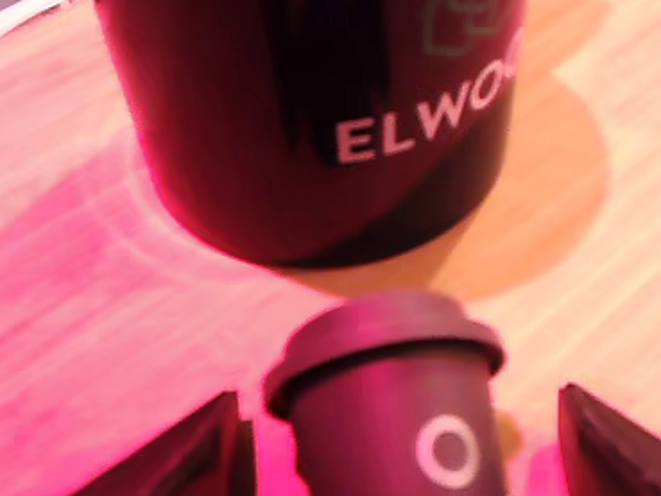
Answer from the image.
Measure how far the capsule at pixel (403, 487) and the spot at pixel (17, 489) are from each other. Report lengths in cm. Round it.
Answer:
About 7 centimeters.
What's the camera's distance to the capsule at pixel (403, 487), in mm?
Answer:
About 98 millimeters.
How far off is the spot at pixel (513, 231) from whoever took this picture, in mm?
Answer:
About 162 millimeters.
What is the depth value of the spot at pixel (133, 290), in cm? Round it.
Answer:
About 16 centimeters.
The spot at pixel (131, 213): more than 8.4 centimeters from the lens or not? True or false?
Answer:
True.
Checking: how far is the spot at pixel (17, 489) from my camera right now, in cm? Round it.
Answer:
About 13 centimeters.
